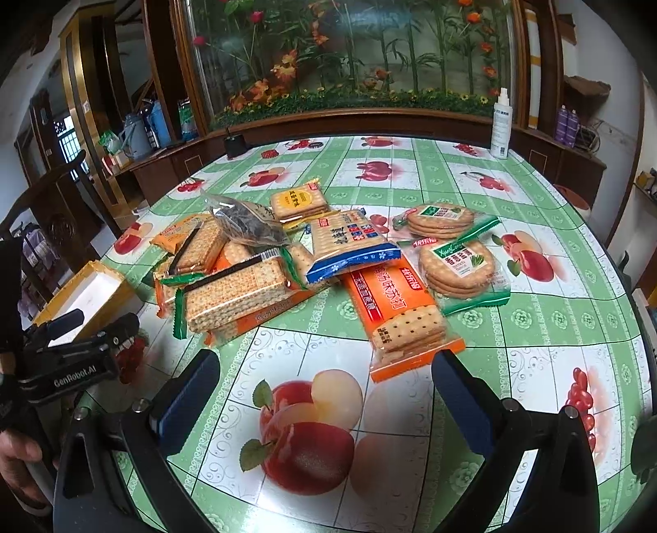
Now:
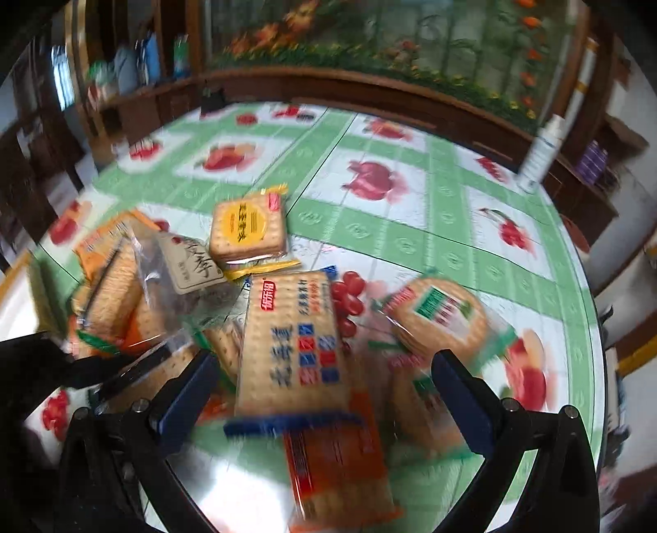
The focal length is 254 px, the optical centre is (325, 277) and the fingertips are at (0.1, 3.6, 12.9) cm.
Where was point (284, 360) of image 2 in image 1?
[341, 236]
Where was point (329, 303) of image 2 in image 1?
[364, 217]
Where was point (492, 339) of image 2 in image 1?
[479, 218]
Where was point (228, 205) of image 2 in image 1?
[280, 193]
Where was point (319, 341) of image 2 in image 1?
[362, 227]
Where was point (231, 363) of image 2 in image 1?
[304, 260]
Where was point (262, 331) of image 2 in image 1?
[324, 232]
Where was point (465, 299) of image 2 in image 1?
[454, 207]
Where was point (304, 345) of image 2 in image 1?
[353, 230]
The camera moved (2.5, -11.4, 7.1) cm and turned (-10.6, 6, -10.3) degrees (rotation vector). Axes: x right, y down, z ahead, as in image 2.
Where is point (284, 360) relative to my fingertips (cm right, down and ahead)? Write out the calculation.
In image 1: (341, 236)
Lens distortion: small
Corrected for the turn = (341, 236) rotated by (10.6, -6, 10.3) degrees = (326, 187)
Shift in y = 187 - 360 = -173 px
Pixels from centre = 187 - 277 = -90 px
Depth = (focal length * move down - pixels from centre * move ahead) / shift = (254 * (-11.4) - (-90) * 7.1) / (-173) = (-2895.6 - (-639)) / (-173) = -2256.6 / (-173) = 13.0 cm
Right of the camera: about -2.2 cm
Down from the camera: about 4.5 cm
Offset = (right, down, depth) - fingertips = (-2.2, 4.5, 13.0) - (0.1, 3.6, 12.9) = (-2.3, 0.9, 0.1) cm
Would closing now pinch that exact spot? maybe
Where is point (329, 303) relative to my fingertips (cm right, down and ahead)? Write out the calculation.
In image 1: (364, 217)
Lens distortion: small
Corrected for the turn = (364, 217) rotated by (10.6, -6, 10.3) degrees = (354, 172)
Shift in y = 172 - 303 = -131 px
Pixels from centre = 172 - 277 = -105 px
Depth = (focal length * move down - pixels from centre * move ahead) / shift = (254 * (-11.4) - (-105) * 7.1) / (-131) = (-2895.6 - (-745.5)) / (-131) = -2150.1 / (-131) = 16.4 cm
Right of the camera = (x - centre x) * depth / focal length = (329 - 325) * 16.4 / 254 = 0.3 cm
Down from the camera = (y - centre y) * depth / focal length = (303 - 277) * 16.4 / 254 = 1.7 cm
Offset = (right, down, depth) - fingertips = (0.3, 1.7, 16.4) - (0.1, 3.6, 12.9) = (0.2, -1.9, 3.5) cm
Would closing now pinch that exact spot? no
